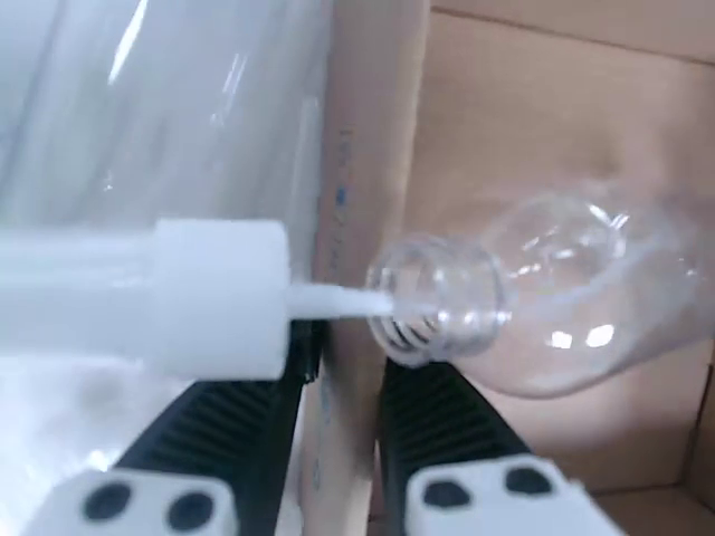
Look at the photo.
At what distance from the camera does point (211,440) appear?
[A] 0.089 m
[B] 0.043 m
[A] 0.089 m
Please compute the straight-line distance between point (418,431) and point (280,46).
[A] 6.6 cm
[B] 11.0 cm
[B] 11.0 cm
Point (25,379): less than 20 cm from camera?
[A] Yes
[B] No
[A] Yes
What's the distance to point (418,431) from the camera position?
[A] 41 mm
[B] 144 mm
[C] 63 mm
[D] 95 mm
[D] 95 mm
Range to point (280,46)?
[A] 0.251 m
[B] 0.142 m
[B] 0.142 m
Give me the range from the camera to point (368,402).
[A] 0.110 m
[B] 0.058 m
[A] 0.110 m
